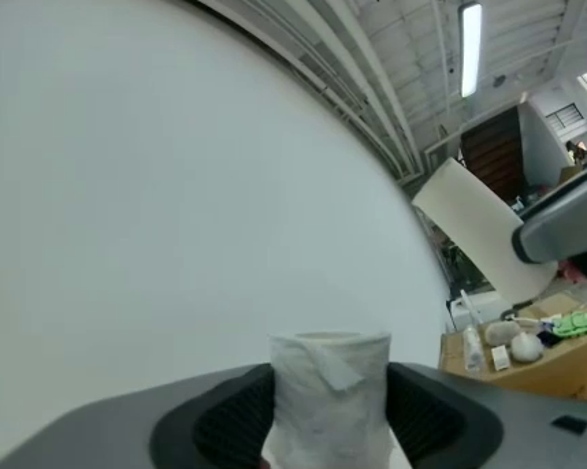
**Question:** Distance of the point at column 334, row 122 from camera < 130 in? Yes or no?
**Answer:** yes

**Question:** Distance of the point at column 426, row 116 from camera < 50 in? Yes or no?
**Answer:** no

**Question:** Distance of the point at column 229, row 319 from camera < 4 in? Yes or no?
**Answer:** no

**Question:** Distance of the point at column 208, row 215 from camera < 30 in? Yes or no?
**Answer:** yes

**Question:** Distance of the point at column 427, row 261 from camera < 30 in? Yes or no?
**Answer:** no

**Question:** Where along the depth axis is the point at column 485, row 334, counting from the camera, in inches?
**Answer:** Around 25.7 in.

